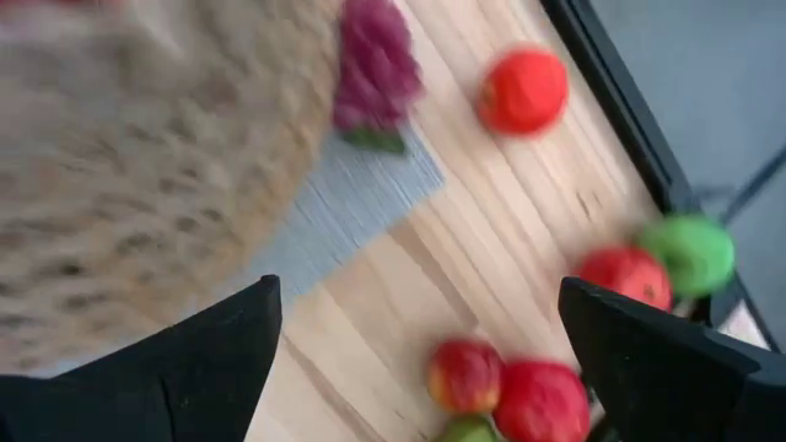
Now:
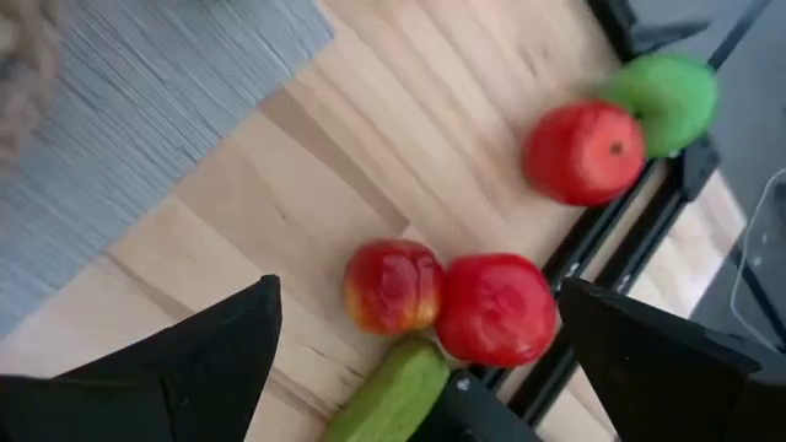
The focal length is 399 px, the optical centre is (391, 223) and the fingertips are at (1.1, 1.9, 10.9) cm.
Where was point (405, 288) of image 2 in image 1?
[477, 376]
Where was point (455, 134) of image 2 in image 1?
[521, 258]
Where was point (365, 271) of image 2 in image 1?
[449, 360]
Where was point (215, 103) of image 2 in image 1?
[359, 225]
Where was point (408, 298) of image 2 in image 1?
[479, 385]
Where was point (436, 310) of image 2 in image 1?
[498, 398]
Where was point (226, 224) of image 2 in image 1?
[352, 310]
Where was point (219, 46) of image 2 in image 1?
[368, 187]
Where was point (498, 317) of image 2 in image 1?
[544, 412]
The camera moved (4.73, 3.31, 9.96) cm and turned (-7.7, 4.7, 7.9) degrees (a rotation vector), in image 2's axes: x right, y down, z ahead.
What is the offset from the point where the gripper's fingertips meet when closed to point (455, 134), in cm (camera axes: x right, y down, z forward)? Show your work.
Same point in image 1: (521, 258)
Lens distortion: small
With the camera's turn undone = (521, 258) rotated by (7.7, -4.7, -7.9) degrees = (486, 189)
Shift in y = 189 − 134 = 55 px
Pixels from centre = 189 − 223 = -34 px
Depth = (focal length × move down − pixels from centre × move ahead) / shift = (399 × 3.31 − (-34) × 9.96) / 55 = (1320.69 − (-338.64)) / 55 = 1659.33 / 55 = 30.2 cm
Right of the camera = (x − centre x) × depth / focal length = (455 − 391) × 30.2 / 399 = 4.8 cm
Down from the camera = (y − centre y) × depth / focal length = (134 − 223) × 30.2 / 399 = -6.7 cm
From the fingertips = (right, down, depth) − fingertips = (4.8, -6.7, 30.2) − (1.1, 1.9, 10.9) = (3.7, -8.6, 19.3) cm
If I closed now, would that point be between the fingertips? no
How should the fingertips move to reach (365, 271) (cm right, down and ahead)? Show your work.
Same point in image 1: (449, 360)
Lens distortion: small
With the camera's turn undone = (449, 360) rotated by (7.7, -4.7, -7.9) degrees = (428, 295)
Shift in x = 428 − 365 = 63 px
Pixels from centre = 428 − 391 = 37 px
Depth = (focal length × move right − pixels from centre × move ahead) / shift = (399 × 4.73 − 37 × 9.96) / 63 = (1887.27 − 368.52) / 63 = 1518.75 / 63 = 24.1 cm
Right of the camera = (x − centre x) × depth / focal length = (365 − 391) × 24.1 / 399 = -1.6 cm
Down from the camera = (y − centre y) × depth / focal length = (271 − 223) × 24.1 / 399 = 2.9 cm
From the fingertips = (right, down, depth) − fingertips = (-1.6, 2.9, 24.1) − (1.1, 1.9, 10.9) = (-2.7, 1.0, 13.2) cm
If I closed now, would that point be between the fingertips? no
